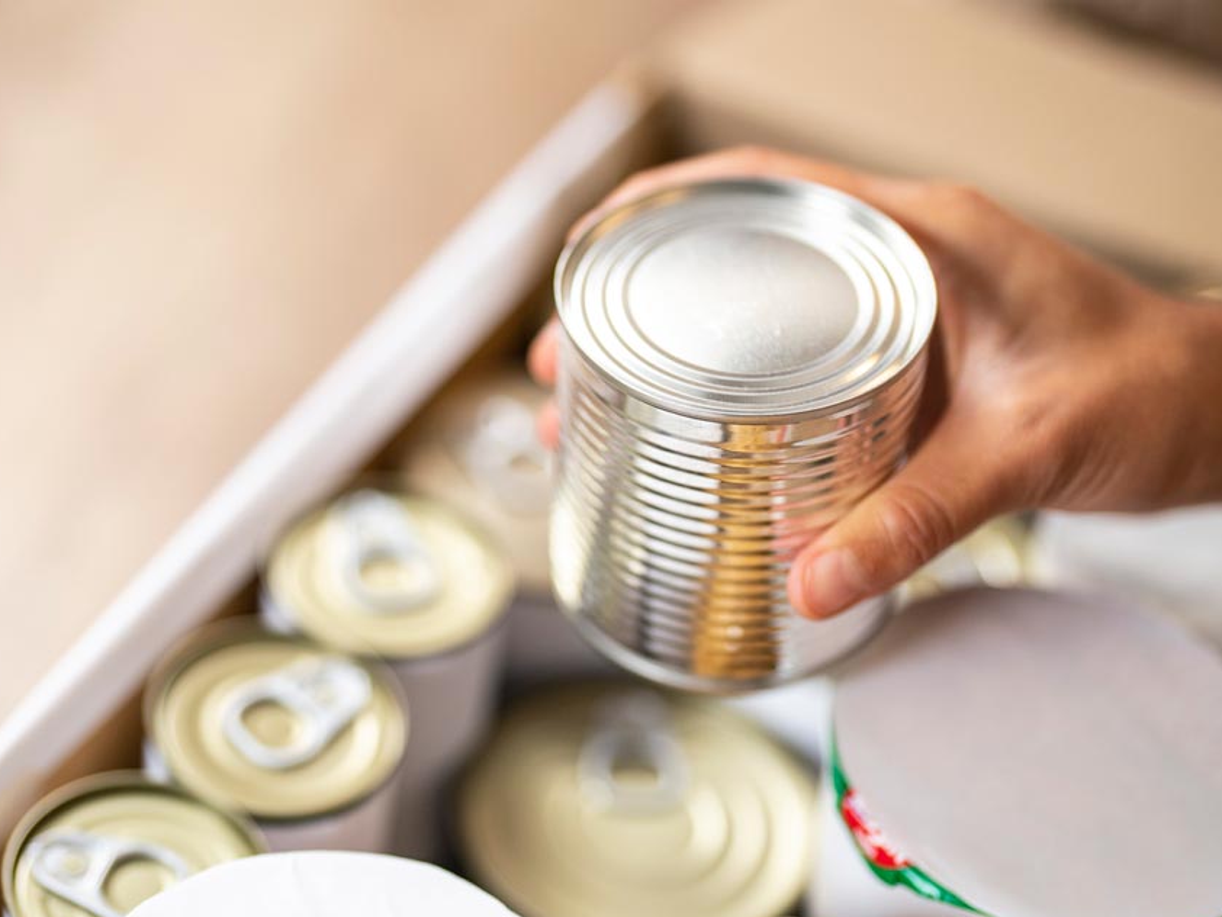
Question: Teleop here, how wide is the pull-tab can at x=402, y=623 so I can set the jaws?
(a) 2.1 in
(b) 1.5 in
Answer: (a)

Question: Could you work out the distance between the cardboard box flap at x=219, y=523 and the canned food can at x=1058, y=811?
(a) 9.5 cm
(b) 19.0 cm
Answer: (b)

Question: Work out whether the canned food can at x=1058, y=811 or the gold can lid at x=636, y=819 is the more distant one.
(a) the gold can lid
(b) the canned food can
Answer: (a)

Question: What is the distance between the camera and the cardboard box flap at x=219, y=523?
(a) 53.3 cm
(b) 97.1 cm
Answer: (a)

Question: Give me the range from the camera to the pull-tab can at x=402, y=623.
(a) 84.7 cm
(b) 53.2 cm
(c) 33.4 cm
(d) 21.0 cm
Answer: (b)

